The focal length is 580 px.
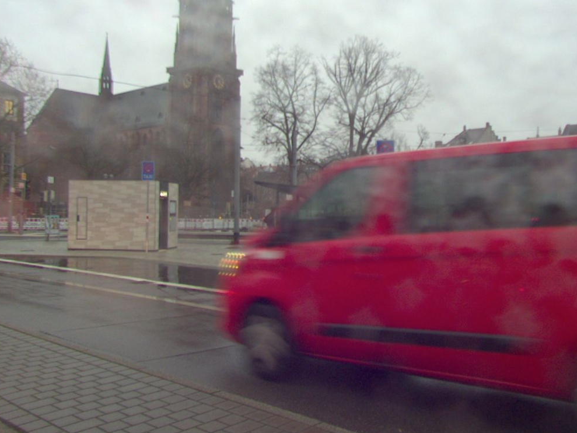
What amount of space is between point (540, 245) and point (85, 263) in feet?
74.0

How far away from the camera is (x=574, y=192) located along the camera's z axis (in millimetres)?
3552

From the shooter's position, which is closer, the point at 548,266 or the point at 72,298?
the point at 548,266

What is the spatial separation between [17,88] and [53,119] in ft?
17.1

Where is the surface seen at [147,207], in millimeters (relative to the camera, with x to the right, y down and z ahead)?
(-4765, -309, 19964)

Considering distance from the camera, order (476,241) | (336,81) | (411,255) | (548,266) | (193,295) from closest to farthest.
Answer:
(548,266)
(476,241)
(411,255)
(193,295)
(336,81)

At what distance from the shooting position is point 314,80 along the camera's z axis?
66415mm

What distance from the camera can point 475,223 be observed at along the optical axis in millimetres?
4017

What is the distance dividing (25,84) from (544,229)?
73195mm

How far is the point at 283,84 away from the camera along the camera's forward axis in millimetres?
68867

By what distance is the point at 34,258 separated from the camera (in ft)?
67.9

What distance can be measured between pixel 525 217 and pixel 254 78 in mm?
65412

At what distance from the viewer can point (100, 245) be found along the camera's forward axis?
77.9 feet

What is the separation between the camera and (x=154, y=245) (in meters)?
23.5

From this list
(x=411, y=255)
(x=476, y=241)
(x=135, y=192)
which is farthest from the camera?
(x=135, y=192)

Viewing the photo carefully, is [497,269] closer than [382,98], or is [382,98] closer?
[497,269]

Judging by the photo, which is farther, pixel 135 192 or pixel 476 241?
pixel 135 192

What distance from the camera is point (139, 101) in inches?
774

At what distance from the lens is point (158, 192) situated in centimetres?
2004

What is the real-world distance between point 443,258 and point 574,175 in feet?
3.30

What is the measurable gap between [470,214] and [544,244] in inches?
21.6

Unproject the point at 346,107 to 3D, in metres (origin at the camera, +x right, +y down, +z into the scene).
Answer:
(6.51, -11.90, 64.43)

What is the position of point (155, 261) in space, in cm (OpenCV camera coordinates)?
(-446, 144, 1983)
